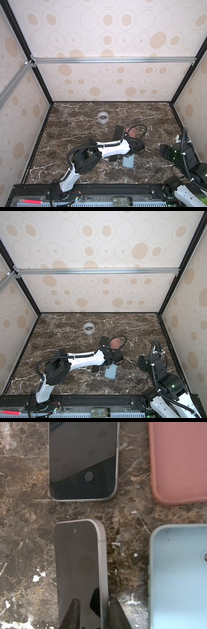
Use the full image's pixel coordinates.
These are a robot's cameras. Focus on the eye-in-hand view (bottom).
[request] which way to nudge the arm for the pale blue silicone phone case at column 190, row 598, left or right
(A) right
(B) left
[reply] (A) right
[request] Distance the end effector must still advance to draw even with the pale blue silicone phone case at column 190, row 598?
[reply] 0.010 m
